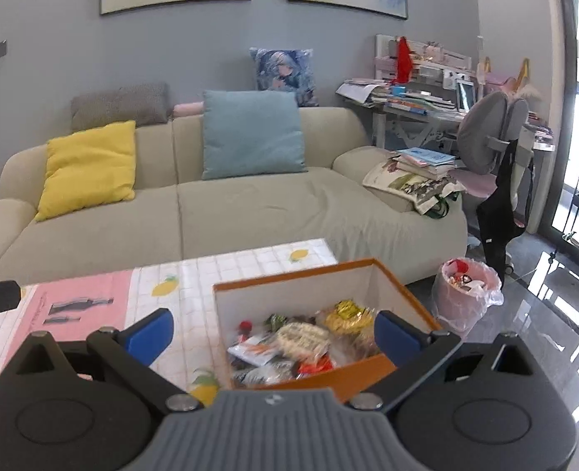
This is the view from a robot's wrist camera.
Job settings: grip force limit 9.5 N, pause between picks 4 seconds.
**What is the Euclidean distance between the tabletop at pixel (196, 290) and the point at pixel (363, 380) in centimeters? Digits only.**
41.2

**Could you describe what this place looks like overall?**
It looks like a living room with a long beige sofa holding several cushions, and a cluttered desk with a chair in the back right. In front of the sofa is a table with a patterned covering and an open-topped, brown-edged container full of packaged items. Black gripper parts with blue pads show at the bottom of the view.

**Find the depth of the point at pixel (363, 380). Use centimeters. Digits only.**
36.1

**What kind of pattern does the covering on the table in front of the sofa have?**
It has a white grid-like check with yellow fruit-like shapes and a pink section on the left.

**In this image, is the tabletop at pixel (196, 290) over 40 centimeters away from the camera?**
Yes.

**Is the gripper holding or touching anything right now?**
Nothing that I can see.

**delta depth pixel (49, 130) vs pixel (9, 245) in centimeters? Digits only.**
37.3

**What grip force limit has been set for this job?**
The grip force limit is set to 9.5 N.

